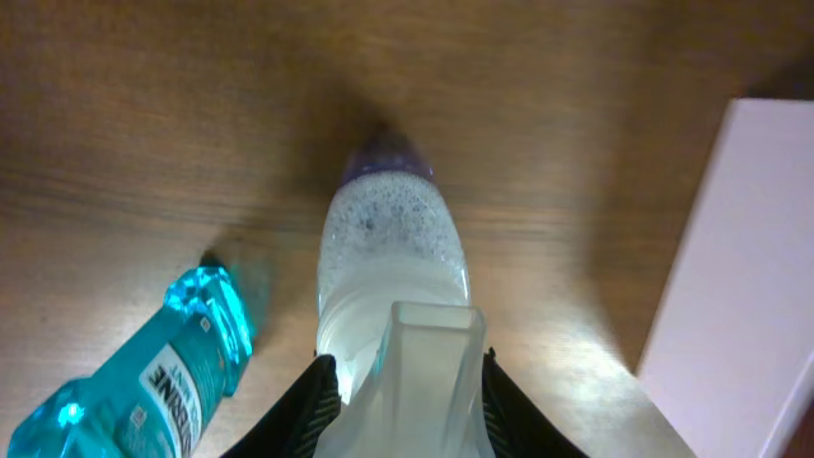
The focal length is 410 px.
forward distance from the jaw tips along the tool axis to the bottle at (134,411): 3.7 cm
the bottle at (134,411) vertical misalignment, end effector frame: down 5.6 cm
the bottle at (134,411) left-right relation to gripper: left
